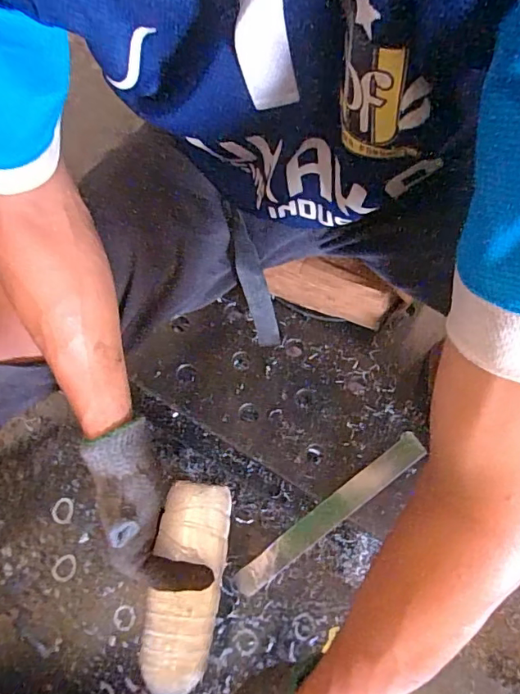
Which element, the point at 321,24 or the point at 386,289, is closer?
the point at 321,24

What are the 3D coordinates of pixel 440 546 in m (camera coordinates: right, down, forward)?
(0.085, 0.094, 0.220)

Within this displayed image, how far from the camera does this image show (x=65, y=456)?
636 mm

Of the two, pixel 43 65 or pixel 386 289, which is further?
pixel 386 289

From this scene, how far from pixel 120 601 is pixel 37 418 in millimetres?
252

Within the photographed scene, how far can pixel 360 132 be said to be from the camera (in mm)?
233

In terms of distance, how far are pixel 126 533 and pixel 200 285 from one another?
0.246 m

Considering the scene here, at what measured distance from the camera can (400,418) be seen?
628 mm

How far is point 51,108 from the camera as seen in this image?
0.326 meters

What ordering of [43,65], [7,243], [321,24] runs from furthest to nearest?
[7,243], [43,65], [321,24]

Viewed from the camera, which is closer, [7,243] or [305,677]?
[305,677]

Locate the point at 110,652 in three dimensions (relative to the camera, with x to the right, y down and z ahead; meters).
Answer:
(-0.168, 0.348, 0.552)

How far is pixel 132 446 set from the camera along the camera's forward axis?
0.449 meters

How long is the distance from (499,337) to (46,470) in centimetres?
60.0

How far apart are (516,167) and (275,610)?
0.549 meters

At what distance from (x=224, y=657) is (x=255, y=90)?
0.558 metres

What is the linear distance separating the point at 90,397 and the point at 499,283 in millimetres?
361

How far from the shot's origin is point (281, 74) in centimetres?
24.6

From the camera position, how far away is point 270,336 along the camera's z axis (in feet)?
1.851

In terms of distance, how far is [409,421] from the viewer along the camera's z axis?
24.61 inches

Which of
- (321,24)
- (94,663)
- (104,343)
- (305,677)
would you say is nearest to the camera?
(321,24)

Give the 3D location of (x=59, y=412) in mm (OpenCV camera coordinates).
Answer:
(-257, 86, 655)

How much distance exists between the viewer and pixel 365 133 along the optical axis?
0.759 ft
